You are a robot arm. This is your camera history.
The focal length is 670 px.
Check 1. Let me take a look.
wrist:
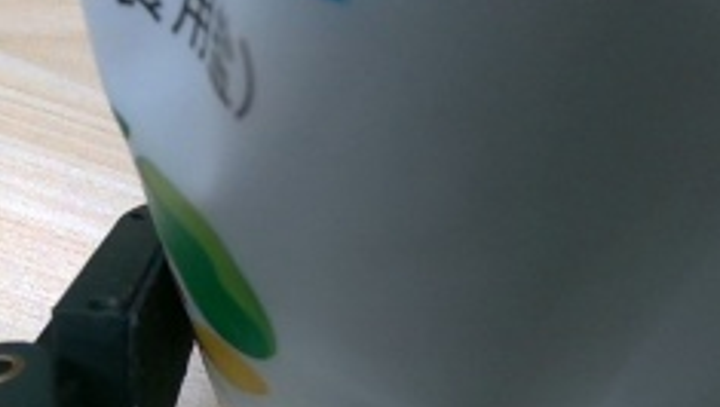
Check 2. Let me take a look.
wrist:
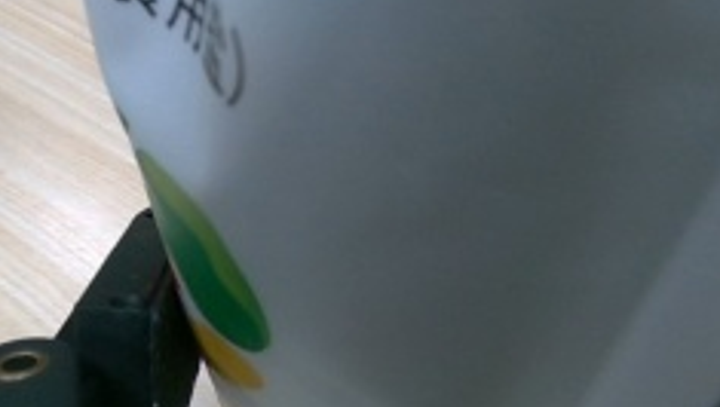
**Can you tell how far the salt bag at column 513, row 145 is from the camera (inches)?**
1.8 inches

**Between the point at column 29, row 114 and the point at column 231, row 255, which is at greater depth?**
the point at column 29, row 114

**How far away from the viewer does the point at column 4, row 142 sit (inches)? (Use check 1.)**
6.1 inches

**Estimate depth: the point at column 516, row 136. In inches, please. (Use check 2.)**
1.8 inches

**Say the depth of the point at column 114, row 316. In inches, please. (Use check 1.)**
2.7 inches

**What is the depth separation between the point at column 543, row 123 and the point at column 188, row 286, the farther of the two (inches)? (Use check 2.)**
1.1 inches

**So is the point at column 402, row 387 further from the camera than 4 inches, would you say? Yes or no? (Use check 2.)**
no

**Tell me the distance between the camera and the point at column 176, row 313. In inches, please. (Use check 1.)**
3.3 inches

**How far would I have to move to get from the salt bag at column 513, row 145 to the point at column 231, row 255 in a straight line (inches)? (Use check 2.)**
1.2 inches

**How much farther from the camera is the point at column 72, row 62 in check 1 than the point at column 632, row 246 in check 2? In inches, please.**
5.0 inches

